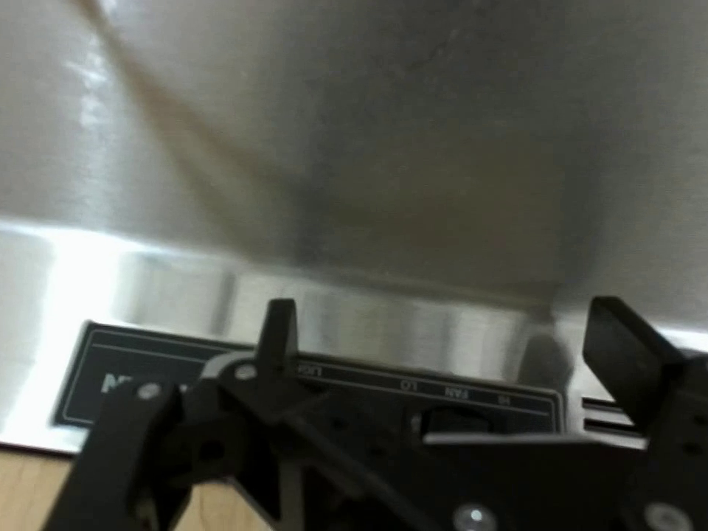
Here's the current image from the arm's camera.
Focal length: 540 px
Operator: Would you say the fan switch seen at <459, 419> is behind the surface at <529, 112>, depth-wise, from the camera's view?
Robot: yes
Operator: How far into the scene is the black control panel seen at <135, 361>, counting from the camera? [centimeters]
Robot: 15.8 centimeters
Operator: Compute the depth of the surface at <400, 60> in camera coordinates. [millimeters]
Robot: 122 millimeters
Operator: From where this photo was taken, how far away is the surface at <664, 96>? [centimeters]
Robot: 12.3 centimeters
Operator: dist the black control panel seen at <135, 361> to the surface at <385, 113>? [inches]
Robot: 3.9 inches
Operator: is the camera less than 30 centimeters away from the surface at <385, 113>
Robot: yes
